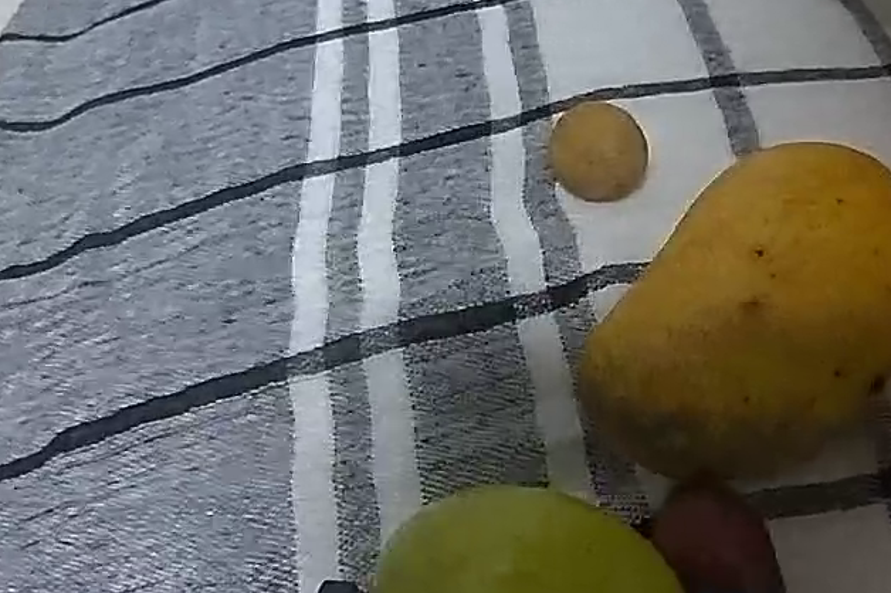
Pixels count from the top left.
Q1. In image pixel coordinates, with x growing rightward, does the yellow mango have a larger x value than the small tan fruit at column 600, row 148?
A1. yes

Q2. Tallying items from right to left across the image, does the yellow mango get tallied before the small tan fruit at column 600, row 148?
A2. yes

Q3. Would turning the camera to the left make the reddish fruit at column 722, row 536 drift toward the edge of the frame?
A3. yes

